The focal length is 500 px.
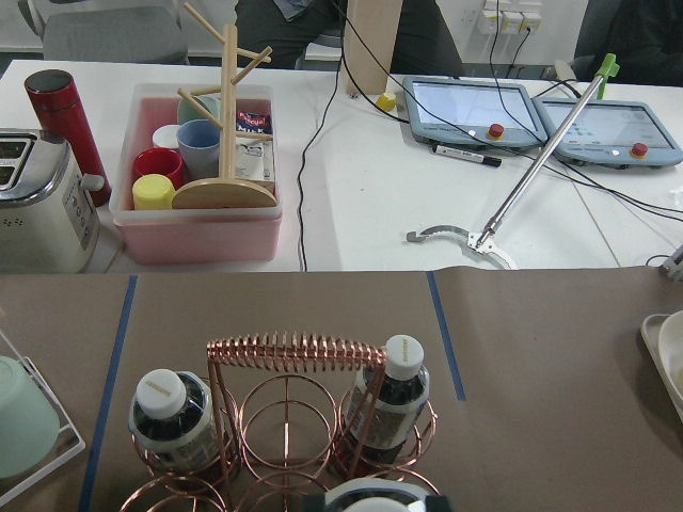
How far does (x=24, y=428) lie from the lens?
15.38 inches

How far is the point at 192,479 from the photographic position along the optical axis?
16.93 inches

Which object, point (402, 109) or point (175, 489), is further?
point (402, 109)

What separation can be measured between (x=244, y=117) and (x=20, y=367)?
60.2 cm

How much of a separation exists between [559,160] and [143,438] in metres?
0.998

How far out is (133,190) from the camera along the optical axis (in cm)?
72.6

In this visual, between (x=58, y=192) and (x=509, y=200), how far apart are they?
73.4 cm

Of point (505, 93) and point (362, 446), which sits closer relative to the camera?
point (362, 446)

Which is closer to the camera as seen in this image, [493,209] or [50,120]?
[50,120]

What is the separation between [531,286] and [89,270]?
0.654 meters

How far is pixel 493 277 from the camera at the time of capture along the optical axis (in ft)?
2.324

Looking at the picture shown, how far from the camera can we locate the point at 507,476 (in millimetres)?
535

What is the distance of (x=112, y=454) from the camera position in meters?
0.506

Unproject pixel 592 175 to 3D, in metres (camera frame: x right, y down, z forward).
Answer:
(0.532, -0.177, 1.052)

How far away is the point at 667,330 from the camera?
0.641 meters

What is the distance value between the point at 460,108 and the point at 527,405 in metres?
0.725

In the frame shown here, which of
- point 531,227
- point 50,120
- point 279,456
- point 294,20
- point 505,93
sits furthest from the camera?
point 294,20

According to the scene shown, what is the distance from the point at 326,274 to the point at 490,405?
0.267m

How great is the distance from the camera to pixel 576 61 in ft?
5.397

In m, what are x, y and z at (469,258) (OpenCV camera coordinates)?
(0.222, 0.000, 0.866)

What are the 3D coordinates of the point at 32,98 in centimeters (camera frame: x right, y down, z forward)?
(-42.6, -22.1, 68.0)

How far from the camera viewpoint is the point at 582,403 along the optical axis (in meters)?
0.597

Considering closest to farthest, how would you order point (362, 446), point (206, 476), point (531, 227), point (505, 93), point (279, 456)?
1. point (362, 446)
2. point (206, 476)
3. point (279, 456)
4. point (531, 227)
5. point (505, 93)
